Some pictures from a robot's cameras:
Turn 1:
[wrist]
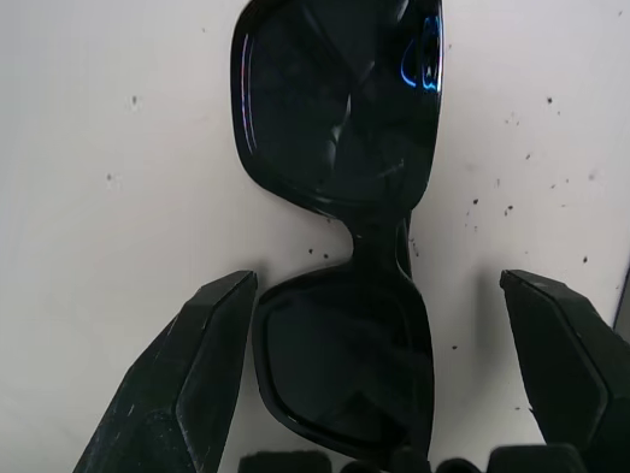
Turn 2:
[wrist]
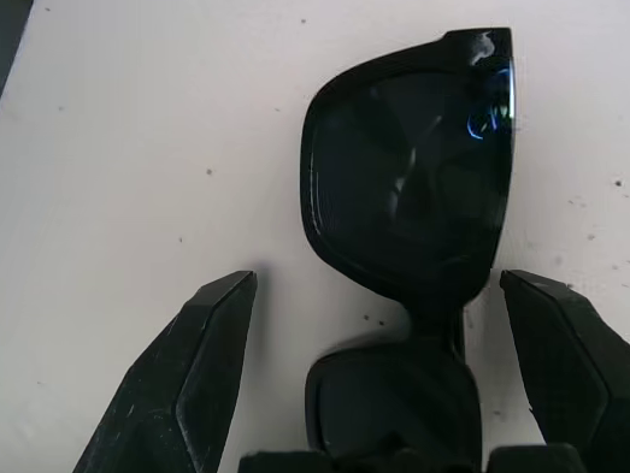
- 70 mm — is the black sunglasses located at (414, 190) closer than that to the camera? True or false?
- False.
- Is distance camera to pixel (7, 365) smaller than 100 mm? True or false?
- False.
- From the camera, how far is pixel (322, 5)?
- Around 118 mm.
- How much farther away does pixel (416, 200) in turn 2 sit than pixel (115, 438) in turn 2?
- Around 46 mm.
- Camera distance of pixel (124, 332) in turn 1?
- Around 140 mm.
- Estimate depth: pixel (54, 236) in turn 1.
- Around 131 mm.
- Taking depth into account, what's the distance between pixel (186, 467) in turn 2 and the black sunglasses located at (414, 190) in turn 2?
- Around 77 mm.
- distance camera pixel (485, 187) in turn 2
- Around 110 mm.
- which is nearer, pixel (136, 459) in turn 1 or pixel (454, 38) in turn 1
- Pixel (136, 459) in turn 1.
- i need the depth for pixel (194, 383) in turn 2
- Around 83 mm.
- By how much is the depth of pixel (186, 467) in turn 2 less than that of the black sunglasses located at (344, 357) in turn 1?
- 54 mm.
